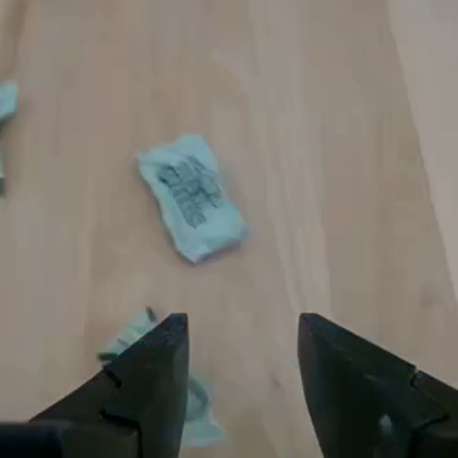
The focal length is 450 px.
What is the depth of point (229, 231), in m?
0.178
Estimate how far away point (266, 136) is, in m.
0.201
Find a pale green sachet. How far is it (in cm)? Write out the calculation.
Position in the image: (178, 166)
Edge pixels: (161, 211), (221, 183)
Apparent size = √((221 − 161)² + (211 − 183)²) = 66 px
Real size ≈ 2.7 cm
Depth = focal length × real size ÷ apparent size = 450 × 2.7 ÷ 66 = 18.4 cm
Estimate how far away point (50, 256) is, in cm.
18.0
